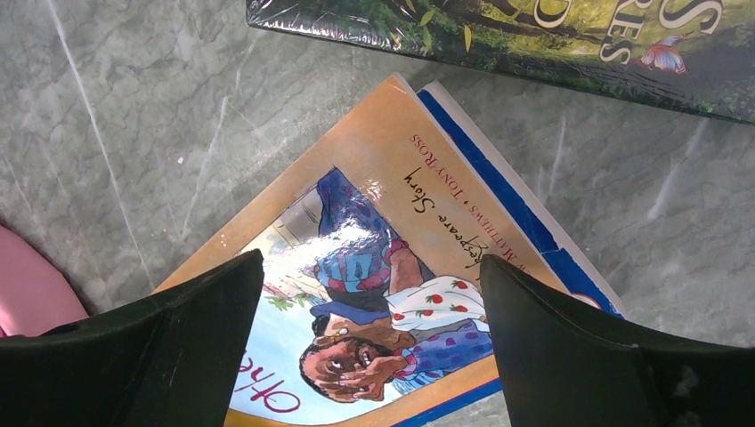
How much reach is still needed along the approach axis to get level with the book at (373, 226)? The book at (373, 226): 12 millimeters.
